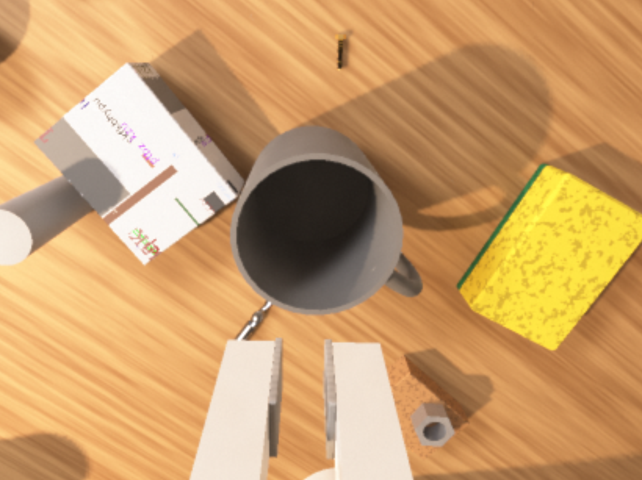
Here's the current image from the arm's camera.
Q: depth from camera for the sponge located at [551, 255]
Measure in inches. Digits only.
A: 12.3
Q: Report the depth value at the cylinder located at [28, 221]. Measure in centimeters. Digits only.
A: 24.2
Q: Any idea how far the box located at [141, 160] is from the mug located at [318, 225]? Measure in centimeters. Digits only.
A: 12.7
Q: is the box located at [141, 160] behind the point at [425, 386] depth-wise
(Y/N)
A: N.
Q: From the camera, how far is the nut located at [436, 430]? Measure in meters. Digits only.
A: 0.368
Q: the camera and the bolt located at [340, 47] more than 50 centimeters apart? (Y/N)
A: N.
